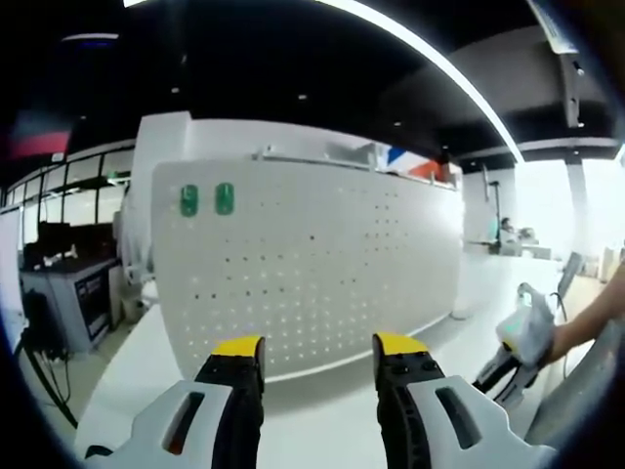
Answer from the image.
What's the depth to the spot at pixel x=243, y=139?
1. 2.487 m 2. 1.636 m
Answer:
1. 2.487 m
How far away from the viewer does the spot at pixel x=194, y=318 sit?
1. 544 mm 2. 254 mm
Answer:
2. 254 mm
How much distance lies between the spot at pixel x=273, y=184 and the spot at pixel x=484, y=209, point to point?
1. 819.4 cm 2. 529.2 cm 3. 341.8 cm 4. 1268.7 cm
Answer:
2. 529.2 cm
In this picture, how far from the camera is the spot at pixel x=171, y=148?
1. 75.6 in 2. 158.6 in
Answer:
1. 75.6 in
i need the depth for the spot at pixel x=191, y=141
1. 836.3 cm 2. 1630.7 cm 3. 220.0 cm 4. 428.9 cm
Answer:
3. 220.0 cm
